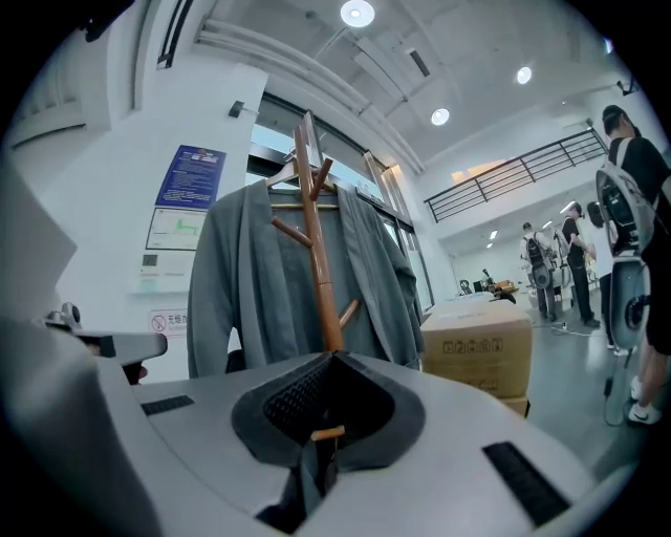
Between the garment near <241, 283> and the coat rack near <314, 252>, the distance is 14.3 centimeters.
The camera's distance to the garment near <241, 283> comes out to 22.8 centimeters.
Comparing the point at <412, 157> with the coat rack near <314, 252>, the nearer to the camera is the coat rack near <314, 252>.
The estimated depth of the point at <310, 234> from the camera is 31.3 centimeters.
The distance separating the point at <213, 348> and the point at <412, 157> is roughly 544.1 centimeters.
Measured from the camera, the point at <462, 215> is 351.8 centimeters away.
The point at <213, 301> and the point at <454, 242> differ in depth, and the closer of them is the point at <213, 301>.
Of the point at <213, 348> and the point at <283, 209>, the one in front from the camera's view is the point at <213, 348>.
